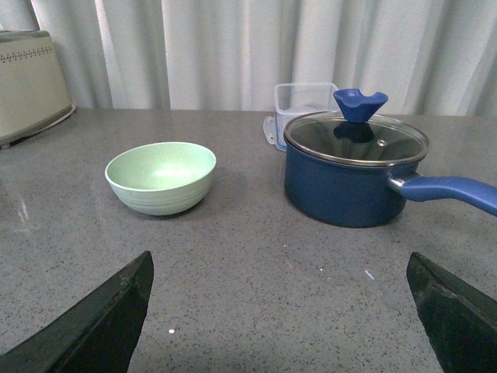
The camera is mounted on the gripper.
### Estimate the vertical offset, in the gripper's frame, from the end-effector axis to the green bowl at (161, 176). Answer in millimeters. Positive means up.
-133

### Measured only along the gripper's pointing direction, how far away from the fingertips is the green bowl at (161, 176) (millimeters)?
315

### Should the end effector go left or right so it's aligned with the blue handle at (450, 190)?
right

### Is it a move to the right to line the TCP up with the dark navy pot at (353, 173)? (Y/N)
Y

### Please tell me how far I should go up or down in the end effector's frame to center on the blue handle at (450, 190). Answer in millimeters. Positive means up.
-66

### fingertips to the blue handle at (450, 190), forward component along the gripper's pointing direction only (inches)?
6.2

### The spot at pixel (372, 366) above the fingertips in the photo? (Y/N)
N

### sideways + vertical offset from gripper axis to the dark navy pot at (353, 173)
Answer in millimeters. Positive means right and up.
[101, -77]

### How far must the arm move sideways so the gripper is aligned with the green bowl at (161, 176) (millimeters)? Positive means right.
-134

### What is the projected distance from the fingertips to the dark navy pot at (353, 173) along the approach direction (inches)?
8.4

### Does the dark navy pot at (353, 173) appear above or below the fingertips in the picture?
above

